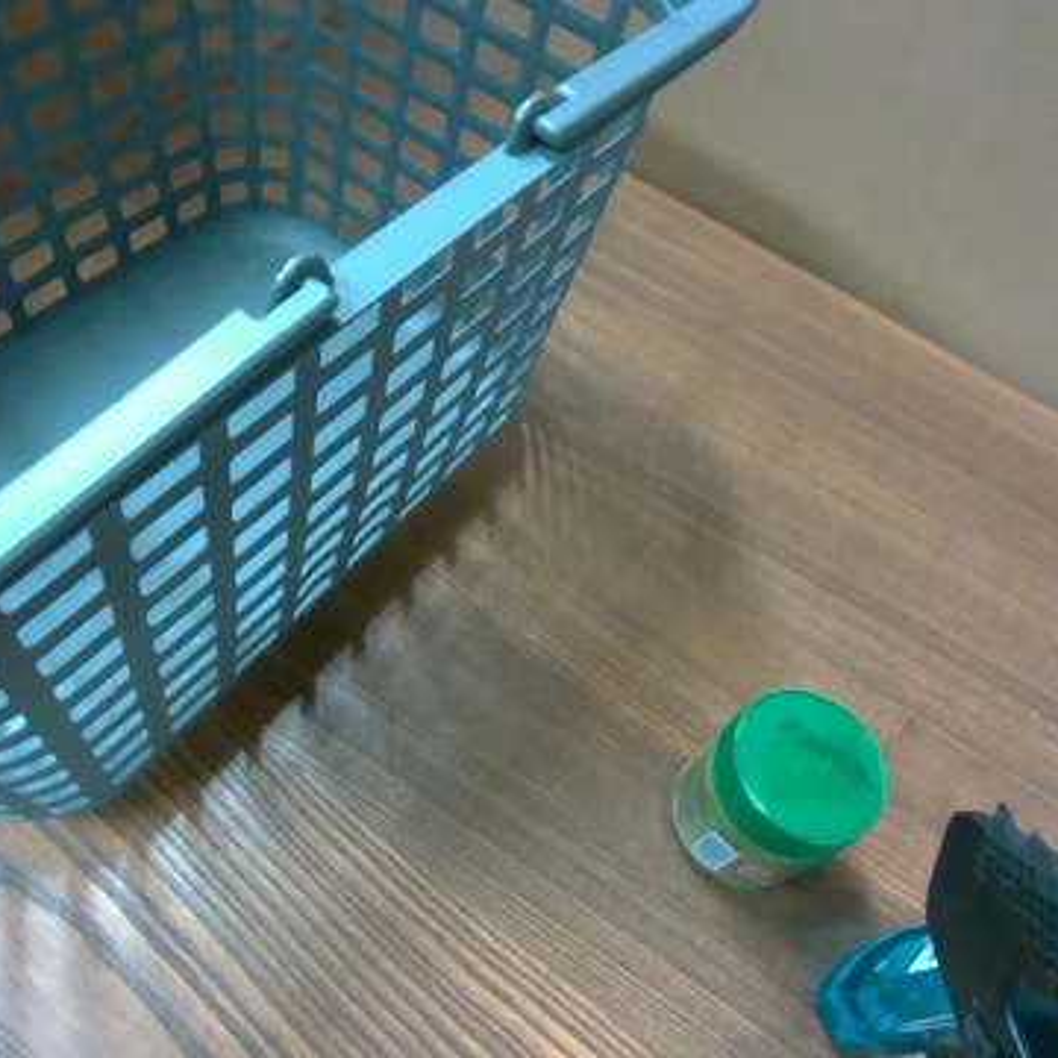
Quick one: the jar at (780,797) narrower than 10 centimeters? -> yes
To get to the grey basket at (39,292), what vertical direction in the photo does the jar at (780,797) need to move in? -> up
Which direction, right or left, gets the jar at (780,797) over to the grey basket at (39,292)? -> left
